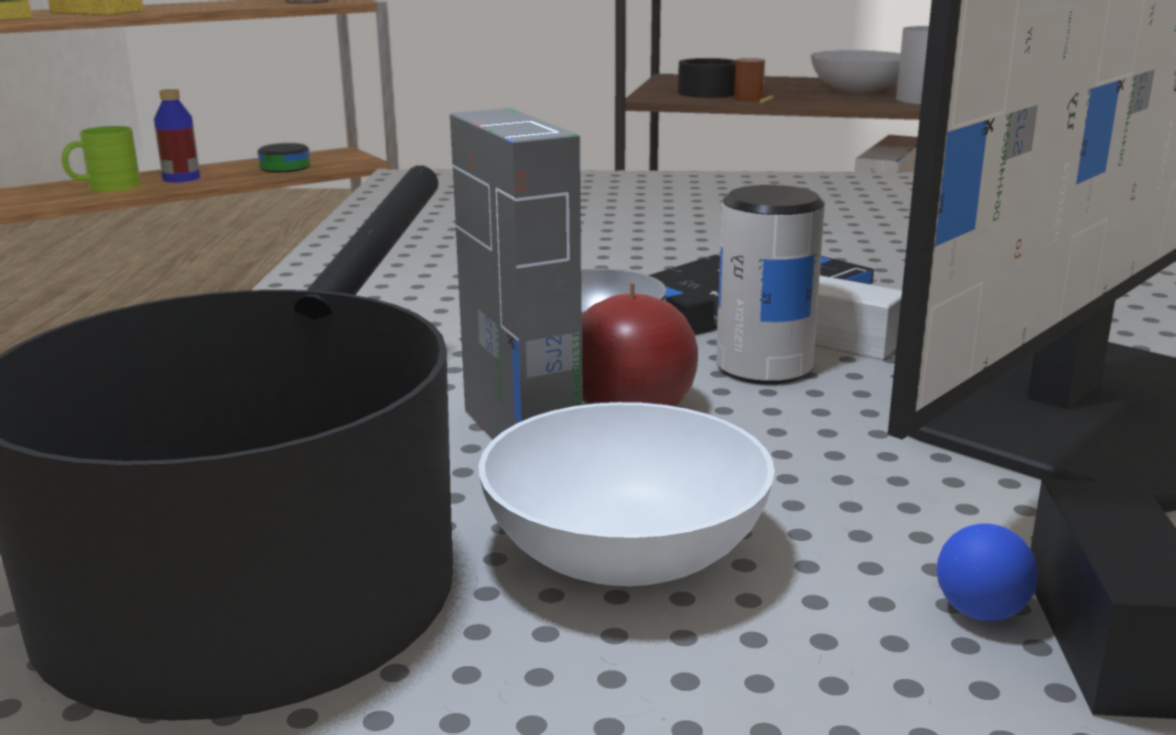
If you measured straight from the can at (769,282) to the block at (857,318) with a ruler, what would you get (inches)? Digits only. 4
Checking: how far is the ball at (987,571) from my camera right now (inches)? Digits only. 19
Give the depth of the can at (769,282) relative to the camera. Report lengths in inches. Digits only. 29
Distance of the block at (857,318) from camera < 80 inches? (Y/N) Y
